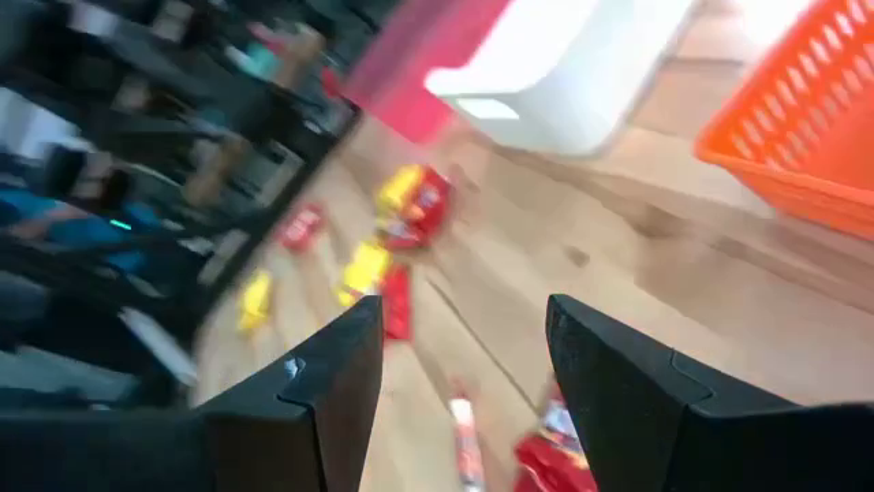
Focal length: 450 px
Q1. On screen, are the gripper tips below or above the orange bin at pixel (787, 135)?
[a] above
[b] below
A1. b

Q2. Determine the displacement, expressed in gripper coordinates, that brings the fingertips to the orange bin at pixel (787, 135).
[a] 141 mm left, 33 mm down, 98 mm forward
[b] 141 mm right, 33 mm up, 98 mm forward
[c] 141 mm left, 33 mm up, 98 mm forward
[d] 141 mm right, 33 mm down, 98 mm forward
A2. b

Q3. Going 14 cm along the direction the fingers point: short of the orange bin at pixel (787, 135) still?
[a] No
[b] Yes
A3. a

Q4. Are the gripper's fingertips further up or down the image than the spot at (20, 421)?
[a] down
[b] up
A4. b

